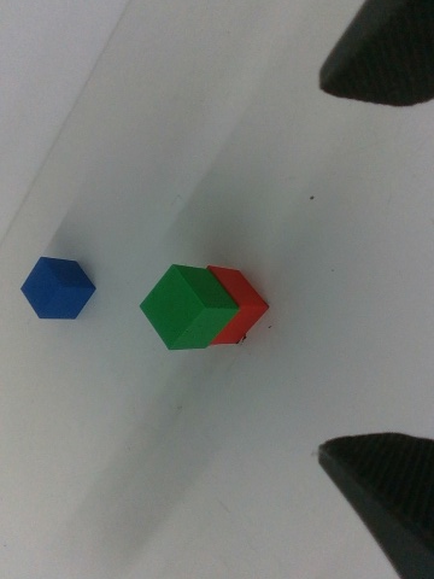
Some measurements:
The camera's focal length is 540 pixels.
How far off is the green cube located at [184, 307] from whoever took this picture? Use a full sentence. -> The green cube located at [184, 307] sits 16.8 inches from the camera.
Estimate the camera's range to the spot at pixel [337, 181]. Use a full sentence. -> Along the camera's viewing axis, the spot at pixel [337, 181] is 18.5 inches out.
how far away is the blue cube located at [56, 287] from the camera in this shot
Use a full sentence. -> The z-distance from the camera to the blue cube located at [56, 287] is 22.7 inches.
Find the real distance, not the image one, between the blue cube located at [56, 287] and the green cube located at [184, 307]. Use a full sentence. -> Going straight from the blue cube located at [56, 287] to the green cube located at [184, 307] covers 8.3 inches.
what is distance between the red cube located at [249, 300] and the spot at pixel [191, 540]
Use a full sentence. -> The segment joining the red cube located at [249, 300] and the spot at pixel [191, 540] has a length of 9.6 inches.
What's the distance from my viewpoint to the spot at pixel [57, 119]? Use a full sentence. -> The distance between the lens and the spot at pixel [57, 119] is 26.0 inches.
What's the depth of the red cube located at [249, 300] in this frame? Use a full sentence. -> From where the picture was taken, the red cube located at [249, 300] is about 19.0 inches away.
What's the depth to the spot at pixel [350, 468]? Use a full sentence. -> In this image, the depth of the spot at pixel [350, 468] is roughly 3.8 inches.
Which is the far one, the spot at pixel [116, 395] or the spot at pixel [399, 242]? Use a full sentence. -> Between the spot at pixel [116, 395] and the spot at pixel [399, 242], the more distant from the lens is the spot at pixel [116, 395].
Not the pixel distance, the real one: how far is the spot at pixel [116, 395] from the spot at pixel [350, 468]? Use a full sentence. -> The distance of the spot at pixel [116, 395] from the spot at pixel [350, 468] is about 20.4 inches.
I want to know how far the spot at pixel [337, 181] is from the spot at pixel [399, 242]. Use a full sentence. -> From the spot at pixel [337, 181] to the spot at pixel [399, 242] it is 3.1 inches.
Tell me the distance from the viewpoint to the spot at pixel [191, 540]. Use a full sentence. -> Seen from the camera, the spot at pixel [191, 540] lies at a depth of 20.7 inches.
